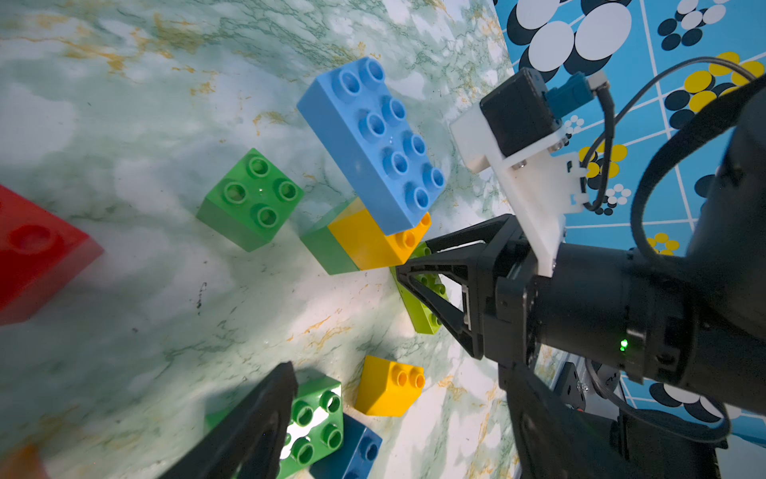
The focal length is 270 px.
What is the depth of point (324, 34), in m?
0.218
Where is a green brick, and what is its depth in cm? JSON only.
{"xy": [245, 208], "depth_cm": 12.2}
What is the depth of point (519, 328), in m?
0.123
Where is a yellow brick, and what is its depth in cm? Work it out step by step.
Location: (392, 383)
Edge pixels: (360, 383), (418, 396)
Apparent size = √((418 − 360)² + (396 − 383)²) = 59 px
Actual size ≈ 4.0 cm
Distance from the camera = focal length × actual size / apparent size = 270 × 4.0 / 59 = 18.3 cm
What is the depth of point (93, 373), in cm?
10.9
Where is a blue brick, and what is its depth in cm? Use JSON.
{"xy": [349, 108], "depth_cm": 9.9}
